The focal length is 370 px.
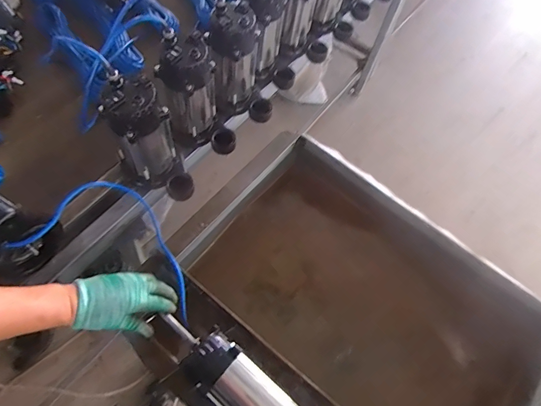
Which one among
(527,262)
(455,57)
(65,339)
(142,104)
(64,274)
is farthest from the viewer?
(455,57)

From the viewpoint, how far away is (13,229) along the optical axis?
60.6 centimetres

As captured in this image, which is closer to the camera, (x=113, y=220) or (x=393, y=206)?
(x=113, y=220)

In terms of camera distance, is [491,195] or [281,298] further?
[491,195]

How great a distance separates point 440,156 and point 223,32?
1471mm

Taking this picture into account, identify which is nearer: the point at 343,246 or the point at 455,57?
the point at 343,246

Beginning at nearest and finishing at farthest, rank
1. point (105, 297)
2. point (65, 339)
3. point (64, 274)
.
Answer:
point (105, 297)
point (64, 274)
point (65, 339)

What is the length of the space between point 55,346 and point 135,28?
1135 mm

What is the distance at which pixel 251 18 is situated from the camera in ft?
2.390

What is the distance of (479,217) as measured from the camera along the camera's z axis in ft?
5.821

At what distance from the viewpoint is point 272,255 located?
0.954 metres

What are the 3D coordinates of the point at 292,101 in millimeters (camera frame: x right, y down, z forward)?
(112, -524, 1900)

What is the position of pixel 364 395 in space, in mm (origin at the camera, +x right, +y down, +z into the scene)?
(200, 408, 784)

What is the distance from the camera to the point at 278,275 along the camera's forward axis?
3.116ft

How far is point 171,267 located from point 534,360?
2.534ft

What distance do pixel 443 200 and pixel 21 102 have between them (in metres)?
1.725

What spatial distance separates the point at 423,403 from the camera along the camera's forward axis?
733 mm

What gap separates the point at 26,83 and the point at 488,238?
1910mm

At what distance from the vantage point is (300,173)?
917 mm

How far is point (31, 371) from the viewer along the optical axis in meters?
1.271

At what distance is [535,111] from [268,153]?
1873mm

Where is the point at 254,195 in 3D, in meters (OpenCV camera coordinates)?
(-0.038, -0.019, 0.904)

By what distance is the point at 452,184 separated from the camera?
1.802 metres
